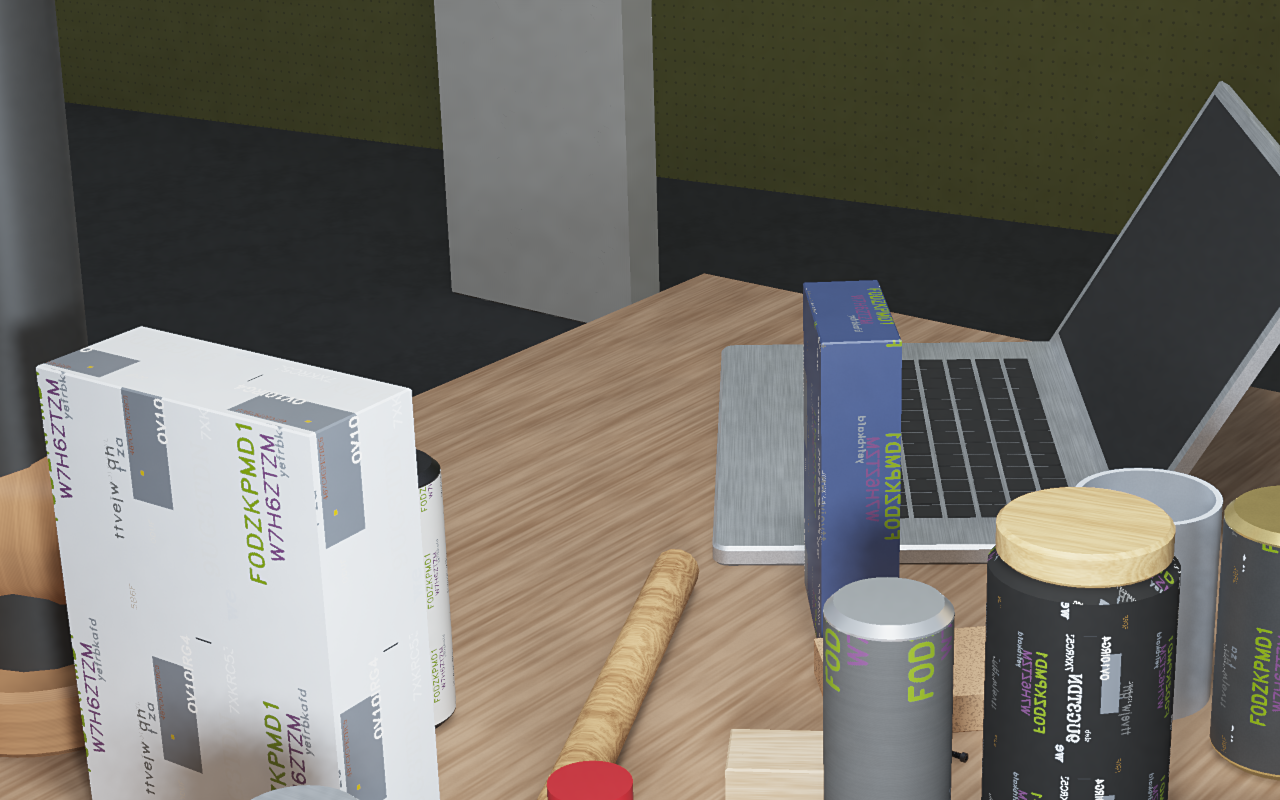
(1) The jar at pixel (1080, 648) and the box at pixel (850, 438): which one is nearer to the camera? Tell me briefly.
Solution: The jar, I think.
(2) Is the laptop at pixel (1059, 397) at less than 100 centimetres from the camera?
Solution: no
(3) So how far away from us is the spot at (1173, 499) in this picture? Answer in a sentence.
Solution: The spot at (1173, 499) sits about 112.9 centimetres away.
(4) Is the camera closer to the spot at (444, 581) than to the spot at (927, 408)?
Solution: yes
(5) Of the two, the spot at (2, 465) and the spot at (728, 386), which one is farther back? Answer in a sentence.
Solution: The spot at (728, 386) is the more distant one.
(6) Guess how far the spot at (1111, 227) is from the lens. Answer in a sentence.
Solution: That's 407.6 centimetres.
(7) Work out how far the spot at (1263, 315) is from the camera's viewpoint. Answer in a sentence.
Solution: The camera is 123.7 centimetres from the spot at (1263, 315).
(8) The jar at pixel (1080, 648) and the box at pixel (850, 438): distance? Tell me briefly.
Solution: Just about 22.3 centimetres.
